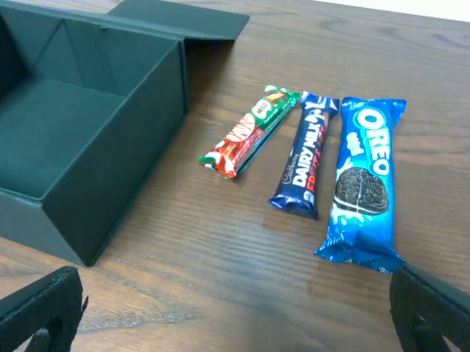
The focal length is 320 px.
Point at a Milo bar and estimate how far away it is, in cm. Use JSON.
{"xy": [230, 155], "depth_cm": 26.1}
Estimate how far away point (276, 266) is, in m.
0.227
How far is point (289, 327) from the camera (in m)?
0.201
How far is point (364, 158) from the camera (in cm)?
24.0
